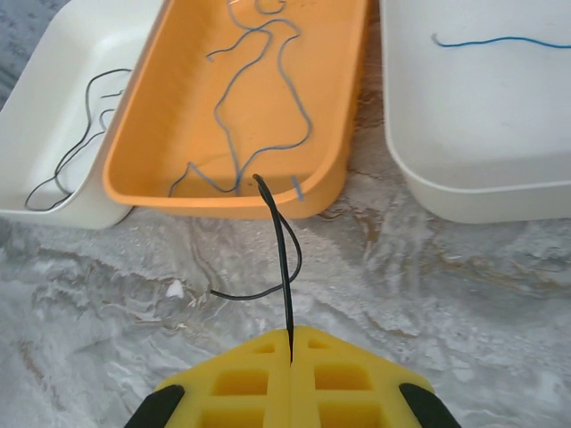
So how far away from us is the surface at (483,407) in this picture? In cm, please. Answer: Around 21.4 cm.
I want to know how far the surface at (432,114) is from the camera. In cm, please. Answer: Roughly 29.9 cm from the viewpoint.
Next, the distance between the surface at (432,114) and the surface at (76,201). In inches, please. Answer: Straight line: 13.7 in.
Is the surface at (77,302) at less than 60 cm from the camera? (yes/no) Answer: yes
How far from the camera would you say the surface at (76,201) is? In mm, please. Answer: I'd say 347 mm.
